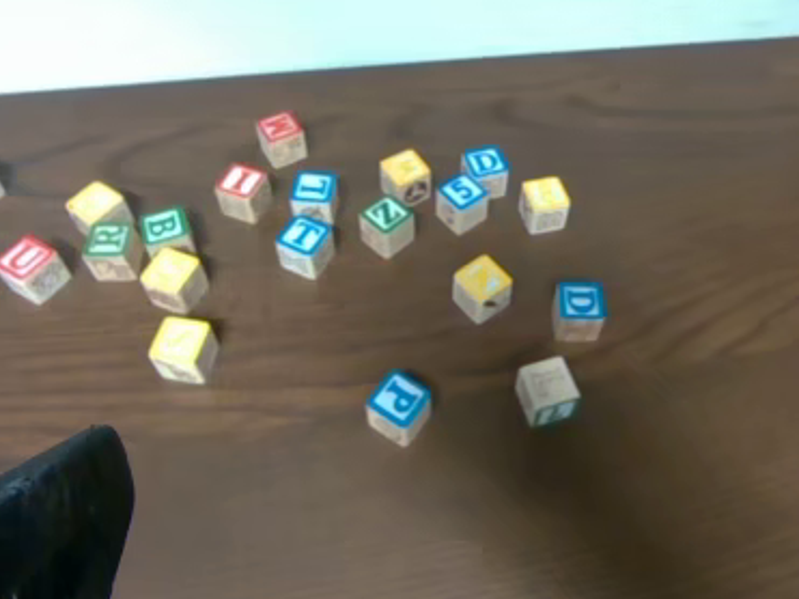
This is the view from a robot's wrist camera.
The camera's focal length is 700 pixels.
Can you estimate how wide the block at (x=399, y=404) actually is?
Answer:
I'd say 3.6cm.
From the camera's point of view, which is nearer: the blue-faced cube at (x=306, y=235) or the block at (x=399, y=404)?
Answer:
That's the block.
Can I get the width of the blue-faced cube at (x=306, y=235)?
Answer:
Close to 3.9cm.
